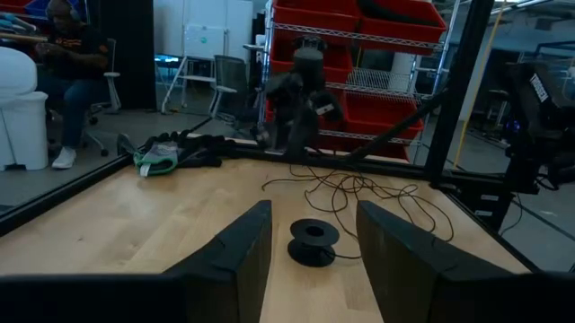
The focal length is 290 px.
What about the black two-disc spool at pixel (316, 234), within 60 centimetres of the jaw tips? yes
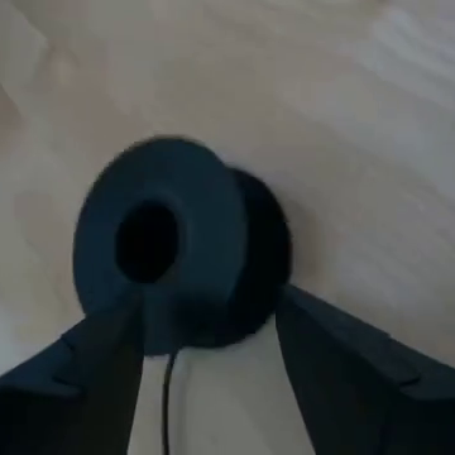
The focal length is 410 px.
What about the black two-disc spool at pixel (226, 253), within 2.8 centimetres of the jaw tips? yes
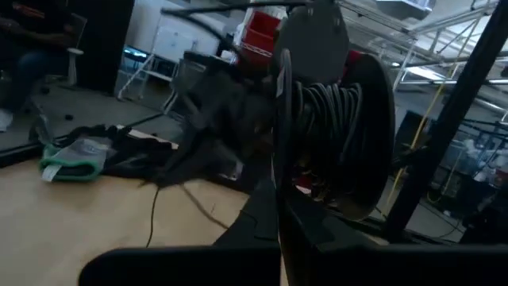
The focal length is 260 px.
What about the round black two-disc spool at pixel (376, 80), within 10 centimetres of the jaw tips? yes
